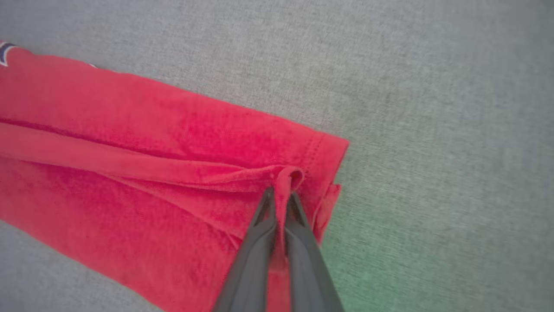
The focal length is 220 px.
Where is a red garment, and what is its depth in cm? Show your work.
Pixel: (141, 163)
Endpoints: (121, 283), (178, 89)
Span in pixels = sqrt((178 - 121)**2 + (283 - 89)**2) = 202 px
Real span ~ 11.7 cm
Depth = focal length * real span / span in pixels = 220 * 11.7 / 202 = 12.7 cm
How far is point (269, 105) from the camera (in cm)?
13.2
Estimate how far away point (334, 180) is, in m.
0.121
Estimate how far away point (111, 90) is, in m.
0.130
